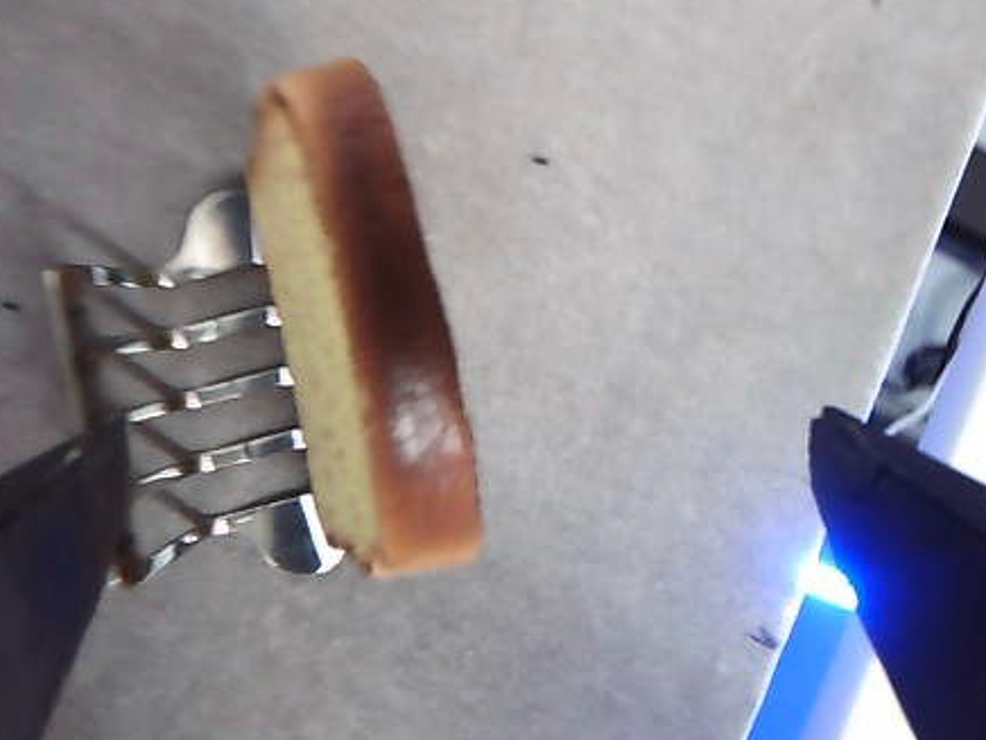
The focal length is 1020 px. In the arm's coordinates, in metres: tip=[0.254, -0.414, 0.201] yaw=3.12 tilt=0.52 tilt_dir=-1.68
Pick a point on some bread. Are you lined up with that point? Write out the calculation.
Bread: at (367, 333)
Spot straight below the gripper: (459, 436)
Gap right in the picture ≈ -0.015 m
Gap up in the picture ≈ 0.018 m
Picture right, in the arm's axes = (cos(yaw), sin(yaw)) = (cos(3.12), sin(3.12)) = (-1.000, 0.022)
Picture up, in the arm's axes = (-sin(yaw), cos(yaw)) = (-0.022, -1.000)
Move = gap right * picture right + gap up * picture up = -0.015 * (-1.000, 0.022) + 0.018 * (-0.022, -1.000) = (0.015, -0.018) m
Goal = tip + move = (0.254, -0.414) + (0.015, -0.018) = (0.269, -0.432) m
Length of the move = sqrt(0.015^2 + (-0.018)^2) = 0.023 m
Lined up (within 0.02 m)? 0.023 >= 0.02, so no
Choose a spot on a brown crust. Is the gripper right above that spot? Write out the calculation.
Brown crust: at (417, 428)
Spot straight below the gripper: (459, 436)
Gap right in the picture ≈ -0.007 m
Gap up in the picture ≈ 0.002 m
Picture right, in the arm's axes = (cos(yaw), sin(yaw)) = (cos(3.12), sin(3.12)) = (-1.000, 0.022)
Picture up, in the arm's axes = (-sin(yaw), cos(yaw)) = (-0.022, -1.000)
Move = gap right * picture right + gap up * picture up = -0.007 * (-1.000, 0.022) + 0.002 * (-0.022, -1.000) = (0.007, -0.002) m
Goal = tip + move = (0.254, -0.414) + (0.007, -0.002) = (0.261, -0.416) m
Length of the move = sqrt(0.007^2 + (-0.002)^2) = 0.007 m
Lined up (within 0.02 m)? 0.007 < 0.02, so yes
